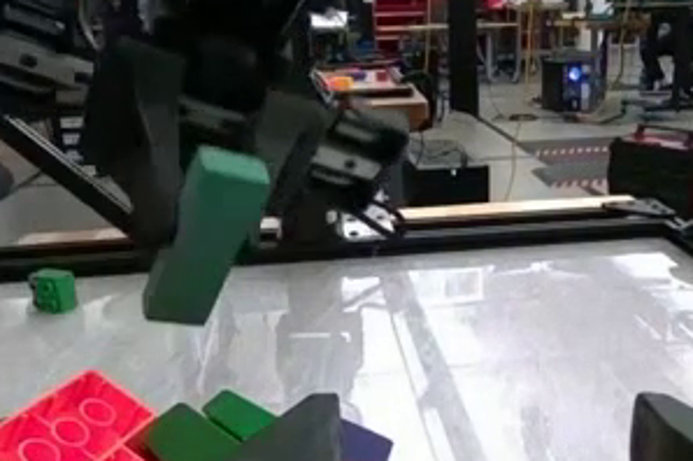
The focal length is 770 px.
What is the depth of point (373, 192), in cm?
37.6
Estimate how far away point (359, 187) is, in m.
0.373
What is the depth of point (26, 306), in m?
0.678
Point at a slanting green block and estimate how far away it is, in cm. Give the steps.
Location: (205, 236)
Endpoints: (178, 323), (240, 152)
Apparent span = sqrt((240 - 178)^2 + (323 - 152)^2) = 182 px
Actual span ≈ 6.7 cm
Distance = focal length * actual span / apparent span = 770 * 6.7 / 182 = 28.3 cm
